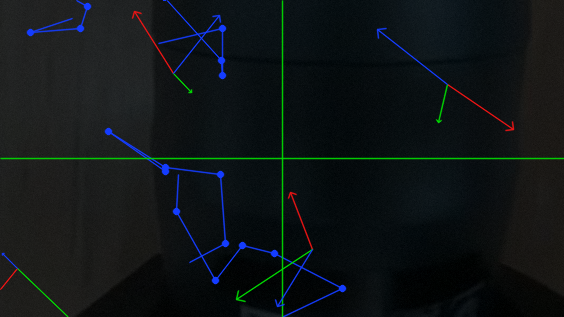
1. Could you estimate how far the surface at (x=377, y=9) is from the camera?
Maybe 2.6 inches.
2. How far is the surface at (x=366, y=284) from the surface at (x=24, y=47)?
About 2.7 inches.
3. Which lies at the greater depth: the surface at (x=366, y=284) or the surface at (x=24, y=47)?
I think the surface at (x=24, y=47).
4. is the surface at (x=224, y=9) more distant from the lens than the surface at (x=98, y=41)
No.
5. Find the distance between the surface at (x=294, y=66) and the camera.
Close to 2.7 inches.
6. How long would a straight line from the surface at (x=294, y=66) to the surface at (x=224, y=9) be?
Estimated: 0.4 inches.
